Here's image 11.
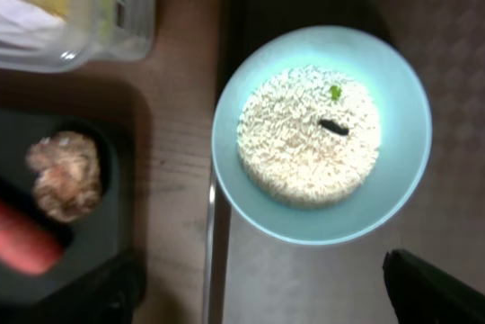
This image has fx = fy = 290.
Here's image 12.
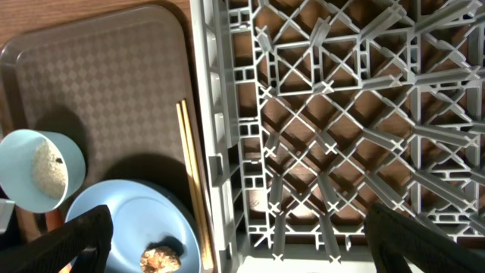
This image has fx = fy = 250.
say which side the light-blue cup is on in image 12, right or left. Left.
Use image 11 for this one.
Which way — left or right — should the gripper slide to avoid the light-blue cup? Left.
